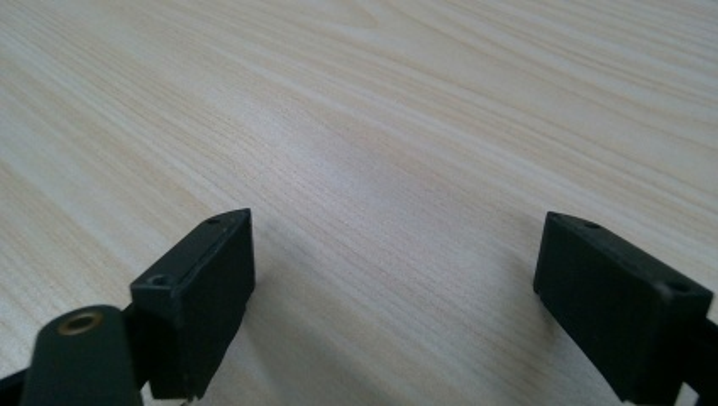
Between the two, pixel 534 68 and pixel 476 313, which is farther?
pixel 534 68

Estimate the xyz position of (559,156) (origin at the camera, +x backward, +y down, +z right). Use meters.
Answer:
(-0.126, -0.016, 0.070)

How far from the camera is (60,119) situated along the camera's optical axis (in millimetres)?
135

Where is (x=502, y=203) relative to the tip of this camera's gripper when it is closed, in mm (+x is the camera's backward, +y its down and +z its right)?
(-5, -8, 37)

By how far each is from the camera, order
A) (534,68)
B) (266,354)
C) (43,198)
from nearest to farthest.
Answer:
1. (266,354)
2. (43,198)
3. (534,68)

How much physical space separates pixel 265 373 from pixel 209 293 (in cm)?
4.1

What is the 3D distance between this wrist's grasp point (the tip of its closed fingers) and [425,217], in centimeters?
1.3

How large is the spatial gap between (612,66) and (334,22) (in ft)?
0.381

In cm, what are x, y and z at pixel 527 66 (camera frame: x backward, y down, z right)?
(-14.7, -5.5, 6.9)

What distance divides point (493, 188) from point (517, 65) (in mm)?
61

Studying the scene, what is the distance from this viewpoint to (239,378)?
0.094 meters

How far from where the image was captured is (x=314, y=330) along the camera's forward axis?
99 millimetres

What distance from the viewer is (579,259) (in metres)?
0.075

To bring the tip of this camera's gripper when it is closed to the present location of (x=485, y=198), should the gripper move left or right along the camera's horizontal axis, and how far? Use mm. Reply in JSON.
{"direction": "right", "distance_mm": 32}

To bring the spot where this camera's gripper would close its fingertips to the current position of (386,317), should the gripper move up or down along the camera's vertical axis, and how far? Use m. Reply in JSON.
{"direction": "down", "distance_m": 0.023}

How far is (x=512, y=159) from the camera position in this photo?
126 mm

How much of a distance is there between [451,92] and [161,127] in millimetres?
108

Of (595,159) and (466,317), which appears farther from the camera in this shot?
(595,159)

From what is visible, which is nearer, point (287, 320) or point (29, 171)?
point (287, 320)

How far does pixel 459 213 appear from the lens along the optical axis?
116 mm

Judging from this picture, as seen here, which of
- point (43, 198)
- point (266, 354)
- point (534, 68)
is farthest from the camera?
point (534, 68)

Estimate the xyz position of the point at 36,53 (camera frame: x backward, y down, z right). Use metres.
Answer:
(-0.152, -0.063, -0.133)

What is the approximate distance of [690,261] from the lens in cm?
10.8

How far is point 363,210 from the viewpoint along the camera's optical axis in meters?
0.116

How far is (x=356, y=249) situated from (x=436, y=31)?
4.16 inches

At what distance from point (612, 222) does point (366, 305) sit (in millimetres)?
81

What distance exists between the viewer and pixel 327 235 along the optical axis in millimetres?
112
